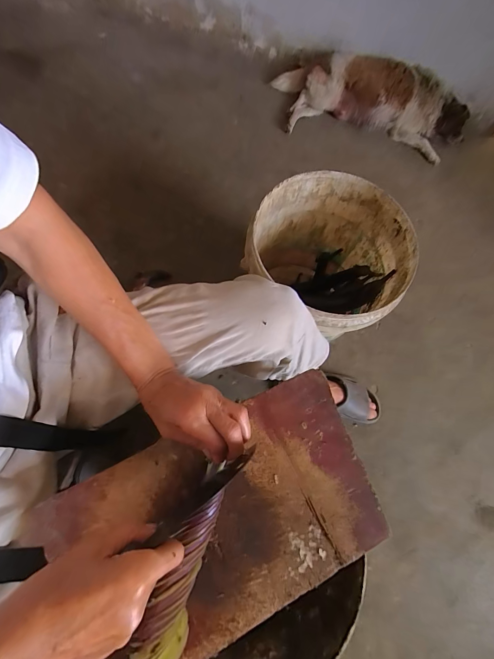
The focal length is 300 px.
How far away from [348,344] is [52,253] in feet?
2.231

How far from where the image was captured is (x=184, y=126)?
3.095 ft

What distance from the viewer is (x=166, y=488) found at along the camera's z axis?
1.140ft

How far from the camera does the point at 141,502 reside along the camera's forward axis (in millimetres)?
339

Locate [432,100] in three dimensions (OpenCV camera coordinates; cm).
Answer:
(60.3, -74.4, 97.3)

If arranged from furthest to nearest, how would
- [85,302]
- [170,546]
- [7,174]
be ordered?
[85,302], [170,546], [7,174]

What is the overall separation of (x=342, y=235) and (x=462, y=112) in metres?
0.729

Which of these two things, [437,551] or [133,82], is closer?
[437,551]

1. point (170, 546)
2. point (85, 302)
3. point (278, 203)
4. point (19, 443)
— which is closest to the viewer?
point (170, 546)

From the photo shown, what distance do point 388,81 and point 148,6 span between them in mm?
799

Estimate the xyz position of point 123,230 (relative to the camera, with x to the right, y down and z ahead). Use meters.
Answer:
(-0.440, -0.353, 1.065)

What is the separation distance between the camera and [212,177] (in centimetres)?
94.0

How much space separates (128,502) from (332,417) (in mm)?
261

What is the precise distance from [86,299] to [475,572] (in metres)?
0.923

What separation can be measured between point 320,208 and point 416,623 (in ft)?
2.897

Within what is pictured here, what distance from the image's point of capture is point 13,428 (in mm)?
333

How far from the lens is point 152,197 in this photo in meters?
1.007

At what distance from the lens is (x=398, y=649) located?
600 mm

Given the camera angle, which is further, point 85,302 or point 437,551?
point 437,551

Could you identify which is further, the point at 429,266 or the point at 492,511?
the point at 429,266

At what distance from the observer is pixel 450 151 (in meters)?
1.066

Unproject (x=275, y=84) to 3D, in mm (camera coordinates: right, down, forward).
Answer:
(90, -779, 951)

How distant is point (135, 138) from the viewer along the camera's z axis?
93.1 centimetres
